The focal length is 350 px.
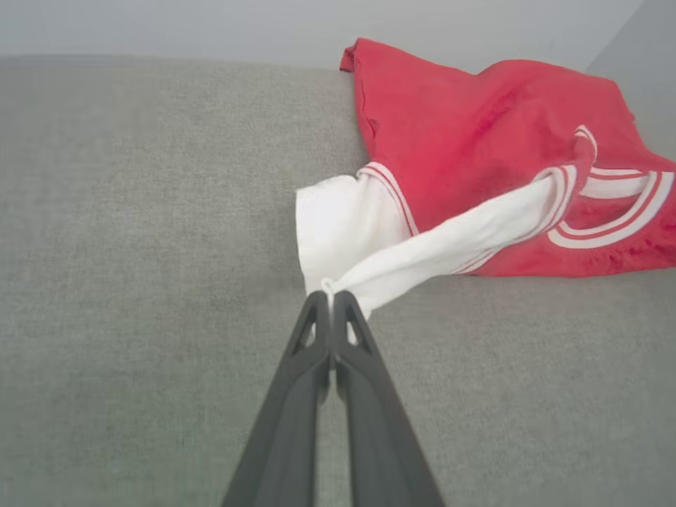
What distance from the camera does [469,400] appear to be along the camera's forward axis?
20.1 cm

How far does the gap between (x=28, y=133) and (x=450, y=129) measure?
12.55 inches

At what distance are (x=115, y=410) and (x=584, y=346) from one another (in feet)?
0.913

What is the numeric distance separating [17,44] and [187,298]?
1.858ft

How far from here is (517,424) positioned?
0.659 feet

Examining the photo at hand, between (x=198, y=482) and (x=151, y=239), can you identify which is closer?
(x=198, y=482)

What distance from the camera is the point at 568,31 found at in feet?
1.690

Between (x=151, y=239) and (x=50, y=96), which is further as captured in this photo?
(x=50, y=96)

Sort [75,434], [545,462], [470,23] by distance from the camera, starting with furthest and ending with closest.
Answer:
1. [470,23]
2. [545,462]
3. [75,434]

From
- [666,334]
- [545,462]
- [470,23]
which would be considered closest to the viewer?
[545,462]

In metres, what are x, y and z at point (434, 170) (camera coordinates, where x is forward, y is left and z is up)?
(0.257, -0.071, 0.062)

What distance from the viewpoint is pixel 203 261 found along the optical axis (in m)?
0.209

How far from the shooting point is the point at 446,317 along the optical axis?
0.219m

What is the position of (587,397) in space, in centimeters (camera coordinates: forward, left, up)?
(21.5, -15.5, -9.0)

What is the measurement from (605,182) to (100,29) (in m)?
0.629

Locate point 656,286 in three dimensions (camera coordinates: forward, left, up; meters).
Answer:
(0.263, -0.246, -0.026)

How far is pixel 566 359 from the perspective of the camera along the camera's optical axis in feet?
0.728

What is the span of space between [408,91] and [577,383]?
260 mm

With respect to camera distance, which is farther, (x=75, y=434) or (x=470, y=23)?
(x=470, y=23)

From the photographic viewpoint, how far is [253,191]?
0.786ft

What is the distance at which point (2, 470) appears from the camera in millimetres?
151

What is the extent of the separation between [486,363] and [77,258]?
0.249m

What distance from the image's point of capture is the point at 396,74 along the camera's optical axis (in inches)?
12.55
